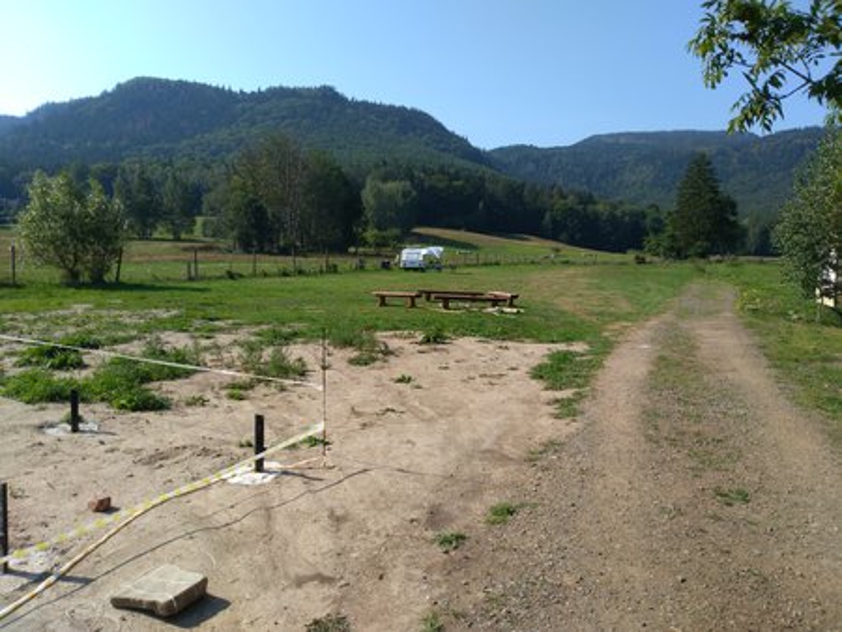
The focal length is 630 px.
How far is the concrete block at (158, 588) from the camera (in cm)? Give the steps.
Endpoints: (110, 600), (207, 579)
Real size ≈ 44.7 cm
Size in pixels = √((207 - 110)² + (600 - 579)²) = 99 px
Depth = focal length · real size / size in pixels = 630 · 44.7 / 99 = 284.5 cm
